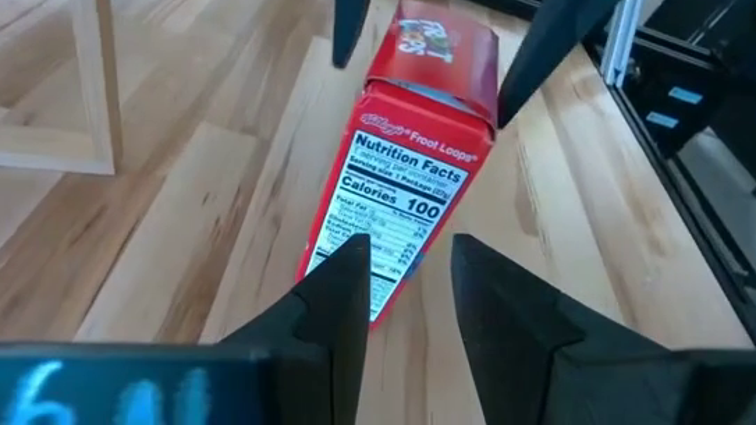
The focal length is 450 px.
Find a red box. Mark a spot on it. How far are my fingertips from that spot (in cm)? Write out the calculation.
Where the fingertips would meet: at (418, 257), depth ≈ 11.0 cm
Red box: at (418, 137), depth ≈ 13.2 cm
Ahead = object depth − fingertip depth = 13.2 − 11.0 = 2.2 cm
Right of the fingertips ≈ 0.2 cm
Down from the fingertips ≈ -3.1 cm
Total distance = √(ahead² + right² + down²) = √(2.2² + 0.2² + (-3.1)²) = 3.8 cm
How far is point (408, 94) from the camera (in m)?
0.129
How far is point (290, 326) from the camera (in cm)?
6.2
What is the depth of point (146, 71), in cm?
28.7
